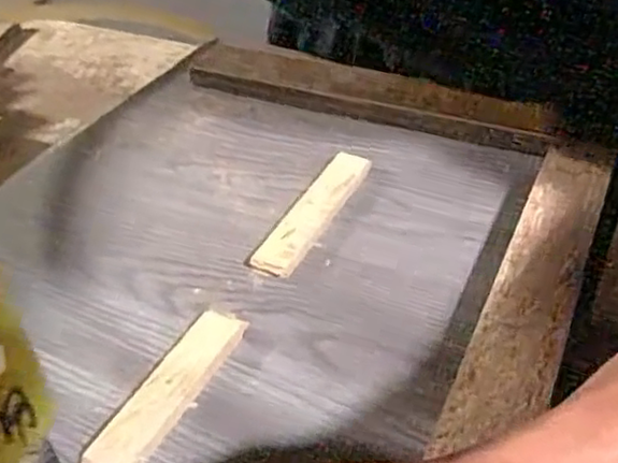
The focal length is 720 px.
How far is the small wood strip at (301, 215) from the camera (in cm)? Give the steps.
Opposite edges: (362, 156), (264, 275)
Real size ≈ 8.8 cm
Size in pixels = √((362 − 264)² + (275 − 156)²) = 154 px
Distance from the camera = focal length × real size ÷ size in pixels = 720 × 8.8 ÷ 154 = 41.1 cm
